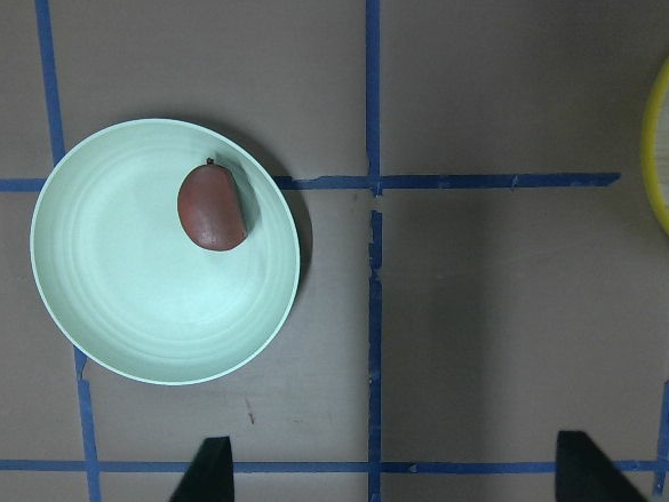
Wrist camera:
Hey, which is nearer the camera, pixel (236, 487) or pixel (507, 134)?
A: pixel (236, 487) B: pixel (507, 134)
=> B
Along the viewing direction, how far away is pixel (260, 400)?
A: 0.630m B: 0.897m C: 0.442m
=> C
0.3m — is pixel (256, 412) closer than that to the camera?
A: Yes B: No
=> B
